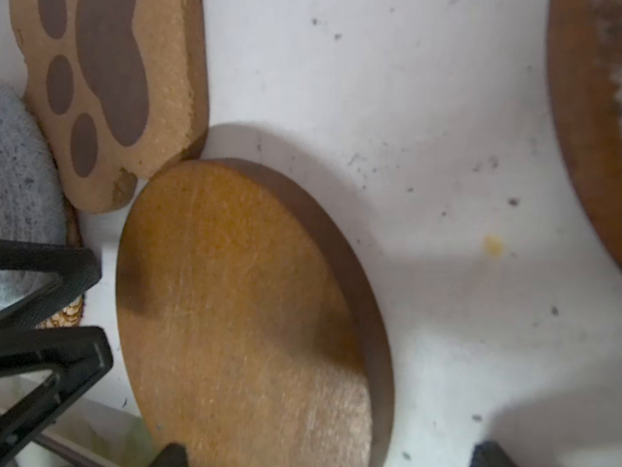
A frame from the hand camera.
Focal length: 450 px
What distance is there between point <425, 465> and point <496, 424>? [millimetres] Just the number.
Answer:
23
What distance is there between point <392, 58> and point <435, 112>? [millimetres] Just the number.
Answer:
15
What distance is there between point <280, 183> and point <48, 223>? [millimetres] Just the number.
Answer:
126
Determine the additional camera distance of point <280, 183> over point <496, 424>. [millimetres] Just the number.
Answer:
20
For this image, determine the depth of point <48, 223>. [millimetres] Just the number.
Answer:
190
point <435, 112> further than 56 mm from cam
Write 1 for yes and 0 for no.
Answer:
1
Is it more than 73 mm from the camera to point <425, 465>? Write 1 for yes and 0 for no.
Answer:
1
